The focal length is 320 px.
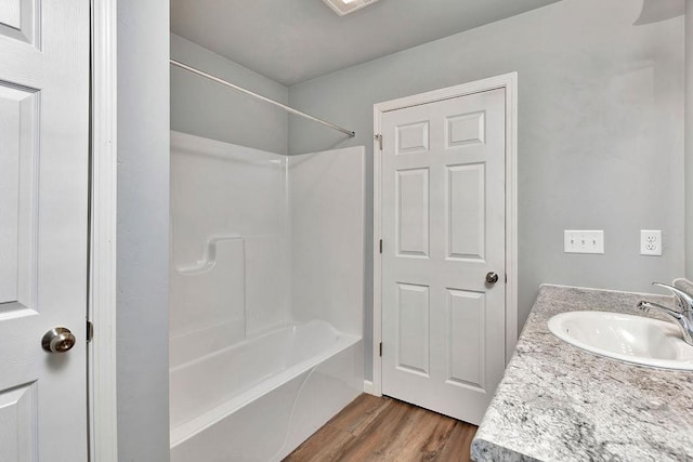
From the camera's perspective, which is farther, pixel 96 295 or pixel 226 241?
pixel 226 241

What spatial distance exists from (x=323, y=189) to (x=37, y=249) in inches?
75.8

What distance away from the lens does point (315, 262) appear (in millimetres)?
2688

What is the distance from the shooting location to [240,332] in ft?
7.93

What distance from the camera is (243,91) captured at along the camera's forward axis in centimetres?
181

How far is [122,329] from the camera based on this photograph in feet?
3.32

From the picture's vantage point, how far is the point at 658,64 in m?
1.55

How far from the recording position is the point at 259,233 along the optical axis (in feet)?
8.57

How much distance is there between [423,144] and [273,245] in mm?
1455

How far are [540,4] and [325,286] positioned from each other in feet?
7.52

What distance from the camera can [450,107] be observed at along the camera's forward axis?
2070 millimetres

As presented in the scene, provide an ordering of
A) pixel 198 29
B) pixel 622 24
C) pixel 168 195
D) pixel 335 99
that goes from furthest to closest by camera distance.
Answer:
pixel 335 99, pixel 198 29, pixel 622 24, pixel 168 195

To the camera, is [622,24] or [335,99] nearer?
[622,24]

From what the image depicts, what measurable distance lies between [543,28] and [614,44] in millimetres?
371

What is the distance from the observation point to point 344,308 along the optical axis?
8.19 ft

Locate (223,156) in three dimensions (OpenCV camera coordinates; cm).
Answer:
(-90, -54, 234)

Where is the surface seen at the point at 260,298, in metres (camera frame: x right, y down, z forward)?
(-0.70, 0.54, 2.59)

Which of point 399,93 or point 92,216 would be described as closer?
point 92,216

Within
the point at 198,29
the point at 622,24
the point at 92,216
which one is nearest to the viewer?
the point at 92,216

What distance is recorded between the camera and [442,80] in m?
2.14

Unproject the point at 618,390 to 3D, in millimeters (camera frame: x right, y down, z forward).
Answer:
(586, 343, 690)

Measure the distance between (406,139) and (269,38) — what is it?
3.73ft

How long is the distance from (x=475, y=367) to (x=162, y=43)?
227 cm
